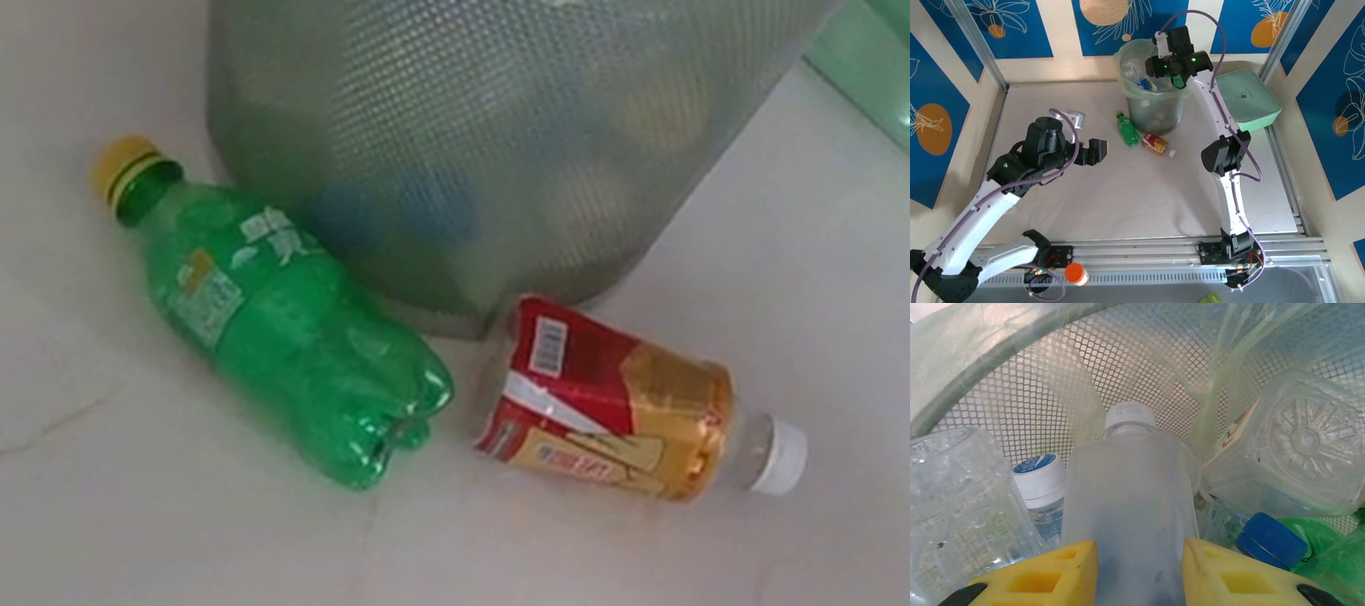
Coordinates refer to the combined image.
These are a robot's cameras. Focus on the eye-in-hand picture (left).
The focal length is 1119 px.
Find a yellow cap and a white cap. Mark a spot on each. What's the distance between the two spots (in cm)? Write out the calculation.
Yellow cap: pixel (126, 165), depth ~ 42.1 cm
White cap: pixel (783, 460), depth ~ 44.3 cm
Offset in the image plane ~ 27.8 cm
Depth offset = 44.3 - 42.1 = 2.2 cm
Distance = sqrt(offset in the image plane**2 + depth offset**2) = sqrt(27.8**2 + 2.2**2) = 27.9 cm
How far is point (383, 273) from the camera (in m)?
0.437
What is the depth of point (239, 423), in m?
0.426
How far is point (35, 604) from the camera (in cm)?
37.4
